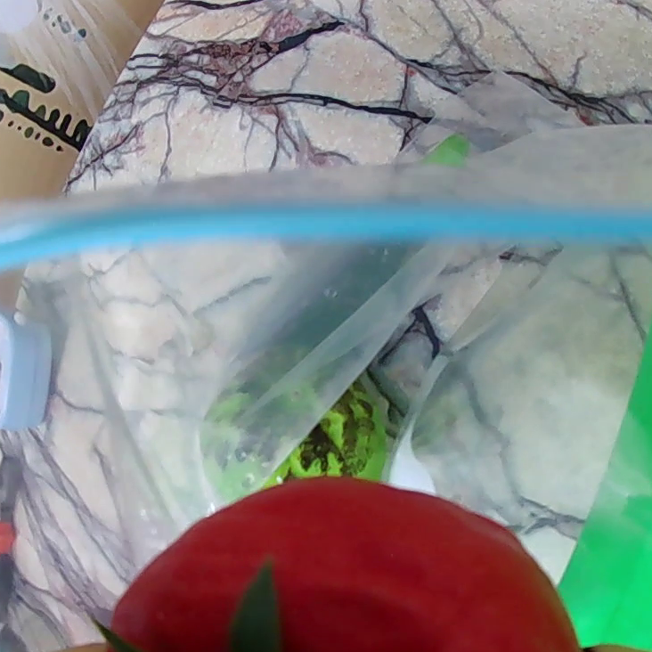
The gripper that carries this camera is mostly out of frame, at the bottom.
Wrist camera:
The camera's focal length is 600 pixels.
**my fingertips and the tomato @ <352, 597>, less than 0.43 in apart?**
No

